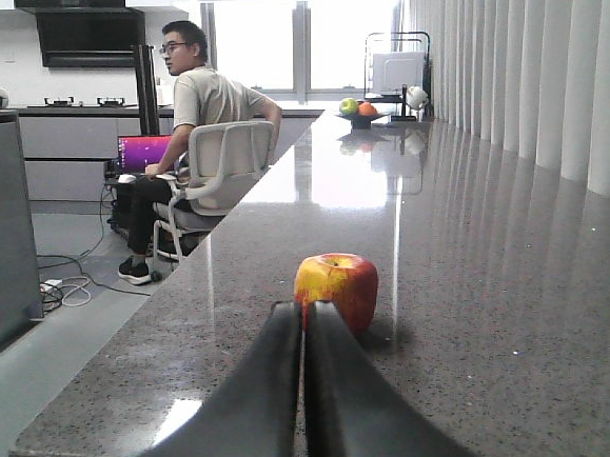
Distance from the apple seen at [336, 292] to pixel [598, 281]? Reply in plain English.

321 mm

Need depth of pixel [598, 281] from the camera. Reply in plain English.

552 mm or so.

Let me know the depth of pixel [231, 130]. Reply in plain English.

The depth is 2248 mm.

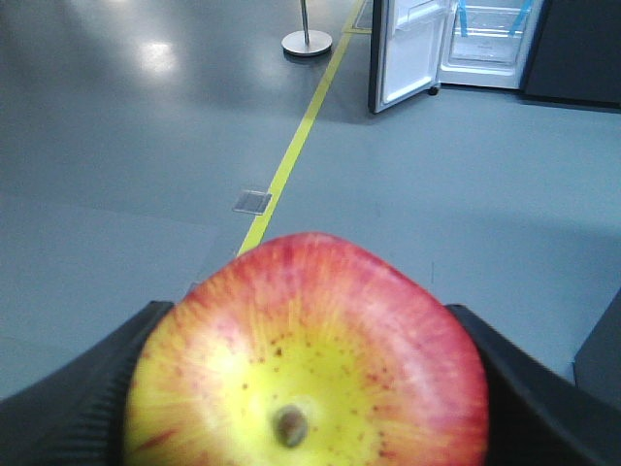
Distance from the apple seen at [310, 360] to pixel [406, 190]? Reply in plain English.

1711 mm

Need depth of the apple seen at [310, 360] from the camera. Reply in plain English.

89 mm or so.

Let me know the depth of pixel [161, 366]. Reply in plain English.

The depth is 89 mm.

